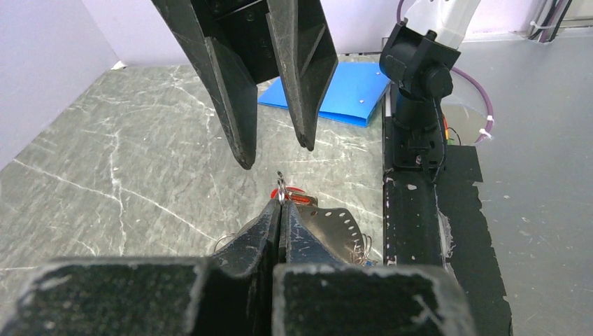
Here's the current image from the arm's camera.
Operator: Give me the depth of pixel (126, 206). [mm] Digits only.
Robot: 464
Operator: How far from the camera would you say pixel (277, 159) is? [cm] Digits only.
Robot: 48
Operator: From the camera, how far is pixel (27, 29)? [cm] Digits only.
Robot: 61
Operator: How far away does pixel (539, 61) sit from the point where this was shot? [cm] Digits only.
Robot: 54
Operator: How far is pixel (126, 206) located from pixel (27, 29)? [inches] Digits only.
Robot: 19
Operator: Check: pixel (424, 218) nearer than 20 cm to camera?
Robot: No.
